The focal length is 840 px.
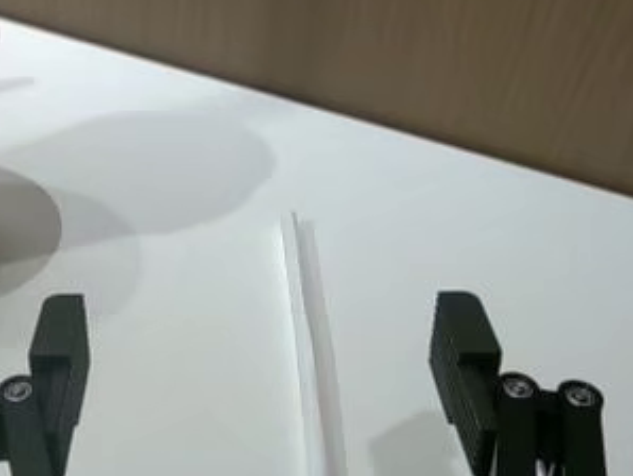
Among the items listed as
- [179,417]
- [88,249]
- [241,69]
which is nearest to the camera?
[179,417]

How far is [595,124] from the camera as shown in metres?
0.39

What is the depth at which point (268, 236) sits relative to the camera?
1.155 feet

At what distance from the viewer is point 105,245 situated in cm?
33.4

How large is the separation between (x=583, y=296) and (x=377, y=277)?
7.9cm

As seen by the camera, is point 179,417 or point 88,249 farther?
point 88,249

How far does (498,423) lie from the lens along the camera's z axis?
6.00 inches

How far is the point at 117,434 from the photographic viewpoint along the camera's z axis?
10.63 inches

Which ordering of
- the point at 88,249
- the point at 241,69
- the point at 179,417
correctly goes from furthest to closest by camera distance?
the point at 241,69 → the point at 88,249 → the point at 179,417

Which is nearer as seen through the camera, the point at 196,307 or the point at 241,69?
the point at 196,307

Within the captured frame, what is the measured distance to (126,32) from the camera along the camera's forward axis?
16.79 inches

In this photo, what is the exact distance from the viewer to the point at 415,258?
0.35m

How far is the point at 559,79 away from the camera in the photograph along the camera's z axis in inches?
14.91

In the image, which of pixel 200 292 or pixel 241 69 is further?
pixel 241 69

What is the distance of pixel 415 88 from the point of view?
15.72 inches

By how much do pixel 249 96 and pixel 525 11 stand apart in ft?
0.45

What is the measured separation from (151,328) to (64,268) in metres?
0.04

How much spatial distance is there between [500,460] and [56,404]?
77 millimetres

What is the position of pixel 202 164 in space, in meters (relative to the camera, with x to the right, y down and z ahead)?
(-0.053, -0.034, 0.383)

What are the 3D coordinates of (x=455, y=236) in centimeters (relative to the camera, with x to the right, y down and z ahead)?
(5.7, -0.1, 36.3)

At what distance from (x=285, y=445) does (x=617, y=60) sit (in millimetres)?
216

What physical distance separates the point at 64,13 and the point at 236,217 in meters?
0.17

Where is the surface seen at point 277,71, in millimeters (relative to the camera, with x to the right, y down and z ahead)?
(-20, -84, 415)
